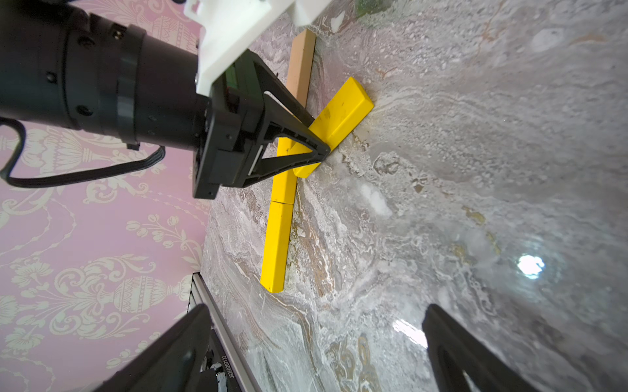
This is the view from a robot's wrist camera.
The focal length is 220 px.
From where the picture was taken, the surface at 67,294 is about 44.6 centimetres away.
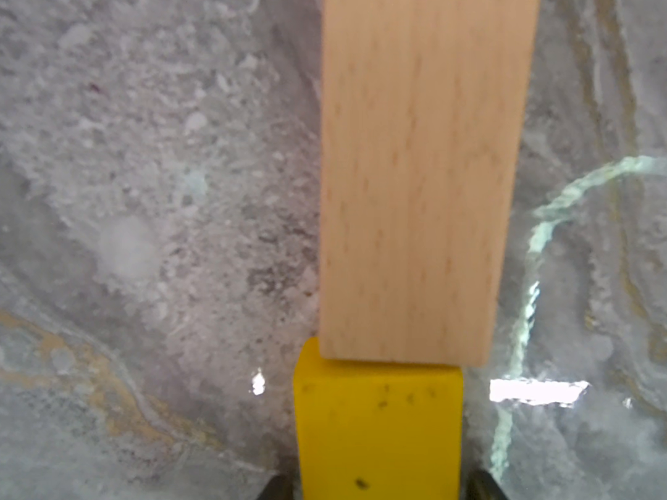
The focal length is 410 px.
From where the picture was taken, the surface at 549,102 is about 6.9 centimetres away.
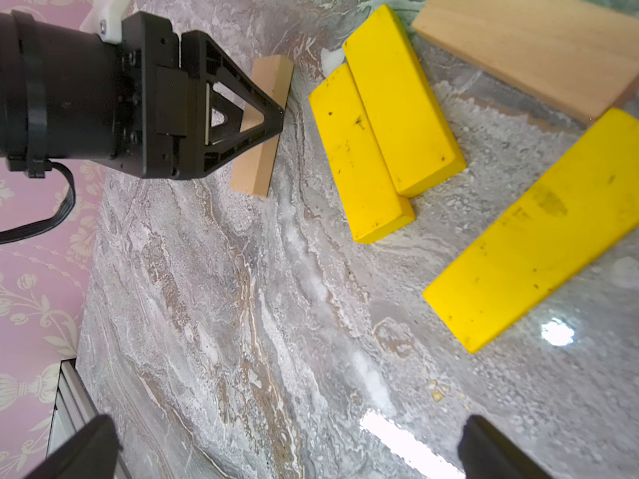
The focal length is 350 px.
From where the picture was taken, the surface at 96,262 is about 47.2 centimetres away.
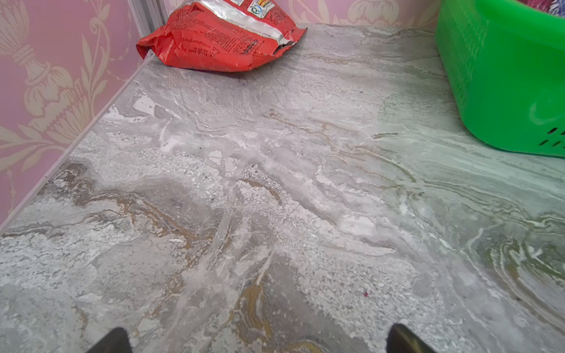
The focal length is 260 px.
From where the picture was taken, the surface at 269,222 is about 18.5 centimetres away.
